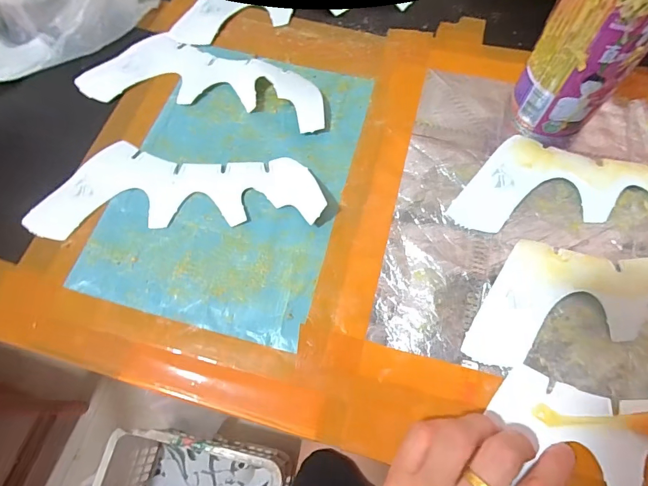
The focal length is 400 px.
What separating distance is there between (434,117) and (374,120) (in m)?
0.050

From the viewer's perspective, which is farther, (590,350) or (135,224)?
(135,224)

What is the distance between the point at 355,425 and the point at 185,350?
0.119m

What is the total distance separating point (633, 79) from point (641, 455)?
11.68 inches

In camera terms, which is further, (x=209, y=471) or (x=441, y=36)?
(x=209, y=471)

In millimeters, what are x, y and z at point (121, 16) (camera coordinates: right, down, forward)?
(-183, -204, 363)

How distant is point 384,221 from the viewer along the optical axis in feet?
0.963

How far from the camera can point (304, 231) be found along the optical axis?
0.294m

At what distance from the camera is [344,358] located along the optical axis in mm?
262

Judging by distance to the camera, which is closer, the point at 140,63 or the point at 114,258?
the point at 114,258

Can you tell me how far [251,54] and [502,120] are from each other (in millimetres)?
225

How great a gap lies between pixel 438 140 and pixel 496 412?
20.1 cm

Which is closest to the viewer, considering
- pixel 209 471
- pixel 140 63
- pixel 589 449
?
pixel 589 449

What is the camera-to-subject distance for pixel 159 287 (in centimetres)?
27.7

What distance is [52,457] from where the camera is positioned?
2.978 ft

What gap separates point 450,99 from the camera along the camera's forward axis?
341 mm

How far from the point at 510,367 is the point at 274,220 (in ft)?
0.617

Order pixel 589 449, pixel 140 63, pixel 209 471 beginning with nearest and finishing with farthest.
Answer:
1. pixel 589 449
2. pixel 140 63
3. pixel 209 471

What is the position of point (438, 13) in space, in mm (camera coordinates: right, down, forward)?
(108, -216, 380)

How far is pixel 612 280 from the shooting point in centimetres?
26.8

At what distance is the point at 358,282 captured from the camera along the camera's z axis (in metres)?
0.277

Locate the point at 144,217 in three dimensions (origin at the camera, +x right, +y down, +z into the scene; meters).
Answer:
(-0.132, -0.019, 0.298)

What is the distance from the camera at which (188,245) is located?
29.1 centimetres
